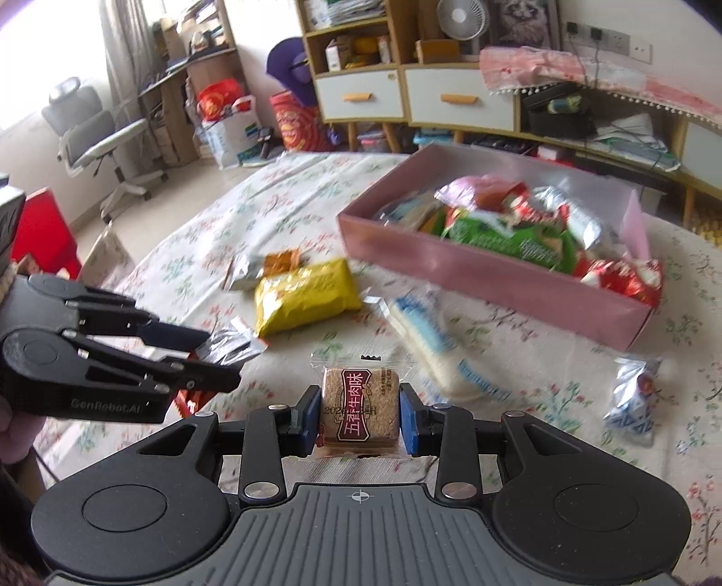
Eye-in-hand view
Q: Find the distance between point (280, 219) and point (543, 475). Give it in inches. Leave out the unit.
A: 14.6
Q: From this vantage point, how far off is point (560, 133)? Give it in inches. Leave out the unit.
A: 29.9
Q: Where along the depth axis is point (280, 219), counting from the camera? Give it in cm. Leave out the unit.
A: 37.2
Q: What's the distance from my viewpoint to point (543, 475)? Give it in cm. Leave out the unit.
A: 5.6
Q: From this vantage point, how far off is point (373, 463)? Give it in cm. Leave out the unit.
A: 17.3
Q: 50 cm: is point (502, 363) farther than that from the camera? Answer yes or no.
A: no
